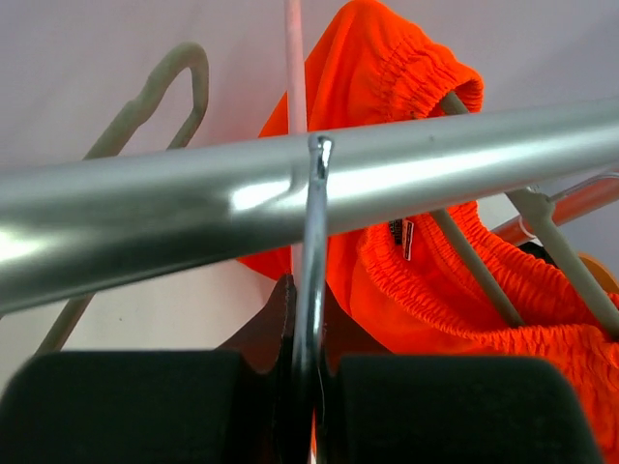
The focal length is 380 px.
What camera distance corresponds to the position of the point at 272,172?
69 millimetres

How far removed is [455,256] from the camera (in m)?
0.270

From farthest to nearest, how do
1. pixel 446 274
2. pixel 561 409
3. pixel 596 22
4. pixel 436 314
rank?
pixel 596 22 → pixel 446 274 → pixel 436 314 → pixel 561 409

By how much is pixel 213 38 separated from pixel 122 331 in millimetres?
368

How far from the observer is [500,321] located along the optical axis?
250mm

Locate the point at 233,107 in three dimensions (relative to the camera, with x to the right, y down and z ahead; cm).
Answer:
(-9.8, -16.1, 47.5)

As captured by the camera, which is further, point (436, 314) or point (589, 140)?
point (436, 314)

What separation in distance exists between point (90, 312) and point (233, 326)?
0.600 feet

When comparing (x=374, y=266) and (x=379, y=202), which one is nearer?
(x=379, y=202)

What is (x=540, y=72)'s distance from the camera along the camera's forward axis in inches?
22.32

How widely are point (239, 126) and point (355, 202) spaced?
0.474 meters

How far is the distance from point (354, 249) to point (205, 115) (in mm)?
273

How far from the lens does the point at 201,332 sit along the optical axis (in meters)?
0.513

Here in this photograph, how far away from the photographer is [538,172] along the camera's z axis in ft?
0.296

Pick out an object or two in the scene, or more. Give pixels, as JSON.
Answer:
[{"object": "hanger hook", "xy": [312, 280]}]

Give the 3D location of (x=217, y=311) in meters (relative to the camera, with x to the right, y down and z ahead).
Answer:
(-0.132, 0.107, 0.529)

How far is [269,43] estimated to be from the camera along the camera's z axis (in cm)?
39.5

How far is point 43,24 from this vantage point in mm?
319
